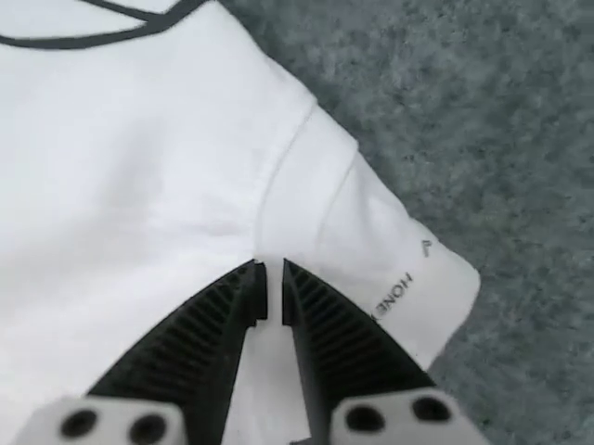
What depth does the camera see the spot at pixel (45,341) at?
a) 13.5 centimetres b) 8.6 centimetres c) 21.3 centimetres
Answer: a) 13.5 centimetres
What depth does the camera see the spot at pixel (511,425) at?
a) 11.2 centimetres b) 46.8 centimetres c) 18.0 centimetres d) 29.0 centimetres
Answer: c) 18.0 centimetres
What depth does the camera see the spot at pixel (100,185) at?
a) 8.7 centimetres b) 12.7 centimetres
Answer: b) 12.7 centimetres
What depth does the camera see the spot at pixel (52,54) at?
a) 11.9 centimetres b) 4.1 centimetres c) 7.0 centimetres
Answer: a) 11.9 centimetres
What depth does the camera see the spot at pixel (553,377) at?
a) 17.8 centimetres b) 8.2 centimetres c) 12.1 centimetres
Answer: a) 17.8 centimetres
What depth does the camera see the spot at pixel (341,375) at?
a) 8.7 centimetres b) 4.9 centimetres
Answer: a) 8.7 centimetres
